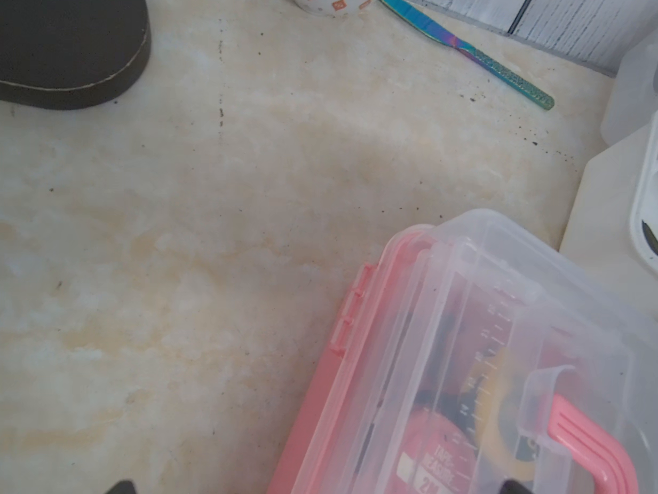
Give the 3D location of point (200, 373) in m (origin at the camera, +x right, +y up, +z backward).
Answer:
(-0.080, -0.074, -0.211)

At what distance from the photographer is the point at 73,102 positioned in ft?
0.719

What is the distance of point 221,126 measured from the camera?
0.856 feet

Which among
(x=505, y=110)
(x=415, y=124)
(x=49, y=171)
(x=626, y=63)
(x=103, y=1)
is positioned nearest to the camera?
(x=49, y=171)

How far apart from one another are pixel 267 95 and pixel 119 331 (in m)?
0.190

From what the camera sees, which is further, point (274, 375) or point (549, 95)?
point (549, 95)

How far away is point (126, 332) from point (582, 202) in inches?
16.07

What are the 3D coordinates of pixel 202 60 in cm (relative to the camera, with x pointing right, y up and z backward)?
(-9.3, 12.5, -26.9)

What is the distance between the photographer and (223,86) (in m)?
0.270

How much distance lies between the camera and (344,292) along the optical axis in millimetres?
262

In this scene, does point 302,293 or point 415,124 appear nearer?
point 302,293

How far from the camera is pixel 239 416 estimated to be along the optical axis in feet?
0.697

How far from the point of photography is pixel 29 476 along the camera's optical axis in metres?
0.166

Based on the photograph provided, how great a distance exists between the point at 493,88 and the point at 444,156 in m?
0.106

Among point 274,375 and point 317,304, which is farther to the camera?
point 317,304

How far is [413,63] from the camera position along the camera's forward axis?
35.0cm

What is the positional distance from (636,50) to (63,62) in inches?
21.27

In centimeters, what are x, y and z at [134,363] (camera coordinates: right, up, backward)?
(-11.6, -6.5, -19.9)

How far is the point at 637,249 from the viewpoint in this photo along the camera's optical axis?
289mm

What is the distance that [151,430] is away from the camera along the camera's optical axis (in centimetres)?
19.3

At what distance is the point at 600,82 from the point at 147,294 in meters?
0.526

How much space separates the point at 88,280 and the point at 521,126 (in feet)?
1.315

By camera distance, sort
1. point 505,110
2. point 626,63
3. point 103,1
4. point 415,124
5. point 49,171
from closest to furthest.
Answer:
point 49,171 → point 103,1 → point 415,124 → point 505,110 → point 626,63
